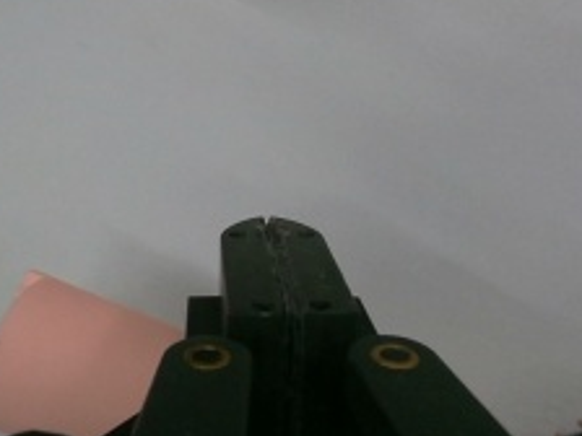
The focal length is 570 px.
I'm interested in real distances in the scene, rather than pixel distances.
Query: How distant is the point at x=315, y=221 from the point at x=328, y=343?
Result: About 6.5 centimetres.
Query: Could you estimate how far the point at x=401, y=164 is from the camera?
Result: About 14.9 centimetres.
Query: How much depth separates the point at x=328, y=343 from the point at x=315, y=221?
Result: About 6.3 centimetres.
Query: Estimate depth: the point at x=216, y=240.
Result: About 13.7 centimetres.
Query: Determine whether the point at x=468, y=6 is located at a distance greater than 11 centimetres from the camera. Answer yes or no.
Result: Yes.
